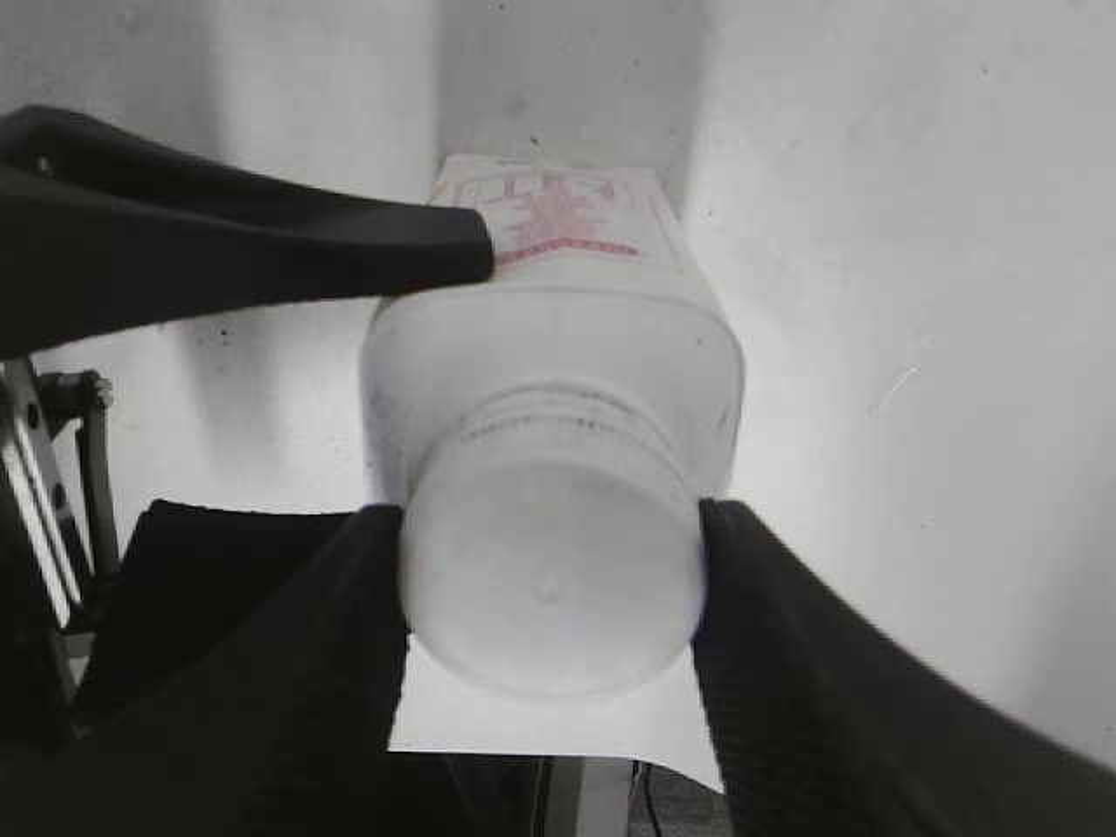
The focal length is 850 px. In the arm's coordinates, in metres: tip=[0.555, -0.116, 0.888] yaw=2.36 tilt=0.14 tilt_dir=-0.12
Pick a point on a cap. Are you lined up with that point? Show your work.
Cap: at (550, 585)
Spot straight below the gripper: (554, 566)
Error right in the picture ≈ 0.001 m
Error up in the picture ≈ 0.011 m (as if seen from straight overhead; perspective puts the point's pixel below the landing spot)
Picture right, in the arm's axes = (cos(yaw), sin(yaw)) = (cos(2.36), sin(2.36)) = (-0.710, 0.704)
Picture up, in the arm's axes = (-sin(yaw), cos(yaw)) = (-0.704, -0.710)
Move = error right * picture right + error up * picture up = 0.001 * (-0.710, 0.704) + 0.011 * (-0.704, -0.710) = (-0.008, -0.007) m
Target = tip + move = (0.555, -0.116) + (-0.008, -0.007) = (0.547, -0.123) m
Length of the move = sqrt((-0.008)^2 + (-0.007)^2) = 0.011 m
Lined up (within 0.02 m)? 0.011 < 0.02, so yes
